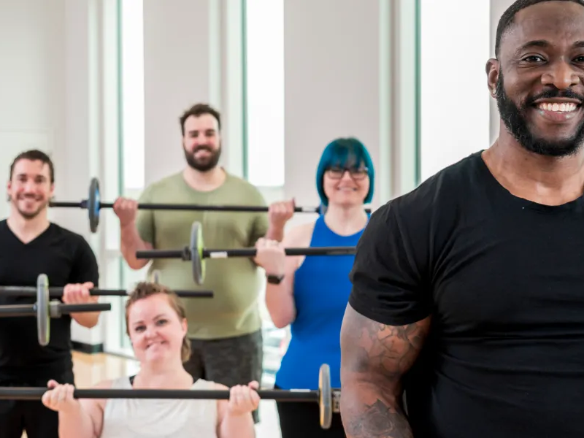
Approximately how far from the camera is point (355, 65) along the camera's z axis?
4.57 meters

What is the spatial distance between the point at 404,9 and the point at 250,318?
1819mm

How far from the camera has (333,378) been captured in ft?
8.83

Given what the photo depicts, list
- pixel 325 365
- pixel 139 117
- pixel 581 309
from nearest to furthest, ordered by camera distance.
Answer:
pixel 581 309
pixel 325 365
pixel 139 117

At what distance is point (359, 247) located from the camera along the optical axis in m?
1.36

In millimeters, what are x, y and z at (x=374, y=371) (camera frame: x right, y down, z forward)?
(121, 225, 1345)

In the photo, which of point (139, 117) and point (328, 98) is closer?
point (328, 98)

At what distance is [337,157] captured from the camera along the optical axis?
285 cm

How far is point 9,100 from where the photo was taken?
7.07 meters

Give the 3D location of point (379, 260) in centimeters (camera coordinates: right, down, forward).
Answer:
(12, 6, 129)

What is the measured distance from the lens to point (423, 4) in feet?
14.8

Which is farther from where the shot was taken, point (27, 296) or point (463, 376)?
point (27, 296)

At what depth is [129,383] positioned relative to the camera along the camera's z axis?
8.52 feet

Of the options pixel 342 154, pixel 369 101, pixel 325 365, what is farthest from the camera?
pixel 369 101

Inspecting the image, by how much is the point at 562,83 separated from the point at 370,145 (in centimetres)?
324

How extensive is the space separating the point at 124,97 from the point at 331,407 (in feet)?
16.7

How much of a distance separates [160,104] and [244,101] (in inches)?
30.6

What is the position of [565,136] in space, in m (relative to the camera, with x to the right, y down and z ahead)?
(0.38, -0.12, 1.26)

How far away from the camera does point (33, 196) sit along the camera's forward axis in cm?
322

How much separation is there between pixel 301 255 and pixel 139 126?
4.29 metres

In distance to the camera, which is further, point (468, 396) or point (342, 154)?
point (342, 154)

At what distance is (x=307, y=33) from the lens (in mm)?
4847

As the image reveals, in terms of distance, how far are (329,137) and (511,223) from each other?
3506 millimetres
